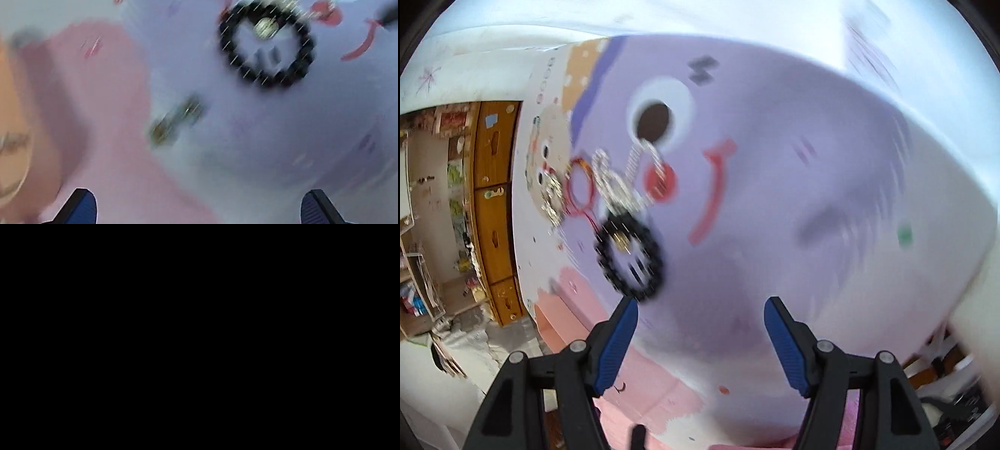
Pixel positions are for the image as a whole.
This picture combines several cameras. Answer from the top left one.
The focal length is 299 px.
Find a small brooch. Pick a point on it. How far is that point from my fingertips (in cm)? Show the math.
Where the fingertips would meet: at (194, 192), depth ≈ 13.1 cm
Small brooch: at (175, 120), depth ≈ 23.3 cm
Forward = object depth − fingertip depth = 23.3 − 13.1 = 10.2 cm
Right of the fingertips ≈ -1.5 cm
Down from the fingertips ≈ -3.1 cm
Distance = √(forward² + right² + down²) = √(10.2² + (-1.5)² + (-3.1)²) = 10.8 cm
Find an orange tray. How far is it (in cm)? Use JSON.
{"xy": [3, 76], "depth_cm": 25.4}
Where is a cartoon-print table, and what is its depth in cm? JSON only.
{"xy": [365, 125], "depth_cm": 22.6}
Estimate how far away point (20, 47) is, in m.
0.27
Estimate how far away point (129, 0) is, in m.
0.28
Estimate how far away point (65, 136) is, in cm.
23.0
